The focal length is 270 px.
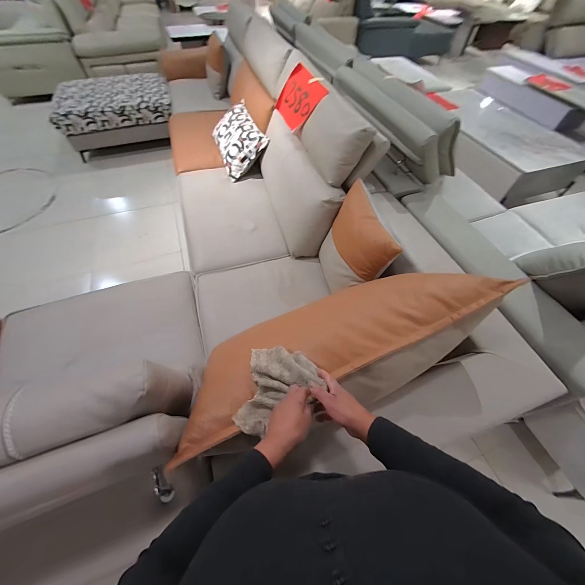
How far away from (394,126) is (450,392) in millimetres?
1220

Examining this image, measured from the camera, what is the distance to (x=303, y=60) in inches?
54.97

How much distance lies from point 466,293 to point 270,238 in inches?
40.71

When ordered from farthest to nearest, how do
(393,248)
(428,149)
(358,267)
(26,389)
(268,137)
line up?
(268,137)
(428,149)
(358,267)
(393,248)
(26,389)

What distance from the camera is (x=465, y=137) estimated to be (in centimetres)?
212.1

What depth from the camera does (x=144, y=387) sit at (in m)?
0.461

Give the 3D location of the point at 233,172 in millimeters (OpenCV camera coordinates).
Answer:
(-386, -778, 1725)

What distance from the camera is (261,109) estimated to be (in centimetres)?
178.4

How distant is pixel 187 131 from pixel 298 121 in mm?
1161

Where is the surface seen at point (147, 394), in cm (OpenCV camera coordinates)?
(-25.6, 18.0, 46.9)

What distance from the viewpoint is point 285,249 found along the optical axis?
4.709 ft

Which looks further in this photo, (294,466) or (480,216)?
(480,216)

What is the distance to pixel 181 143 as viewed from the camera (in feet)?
6.458

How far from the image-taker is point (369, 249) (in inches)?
39.45

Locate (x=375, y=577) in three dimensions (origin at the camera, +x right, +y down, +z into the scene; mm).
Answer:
(60, 205, 191)

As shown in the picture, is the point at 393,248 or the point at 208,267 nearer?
the point at 393,248

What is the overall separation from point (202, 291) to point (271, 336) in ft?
2.216

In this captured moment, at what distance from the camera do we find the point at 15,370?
3.316 feet

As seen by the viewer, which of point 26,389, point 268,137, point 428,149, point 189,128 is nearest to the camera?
point 26,389

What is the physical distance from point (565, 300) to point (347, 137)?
0.971 meters

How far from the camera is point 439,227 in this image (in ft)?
3.691

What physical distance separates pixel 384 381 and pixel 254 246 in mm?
1044

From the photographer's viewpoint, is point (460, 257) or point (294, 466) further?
point (460, 257)
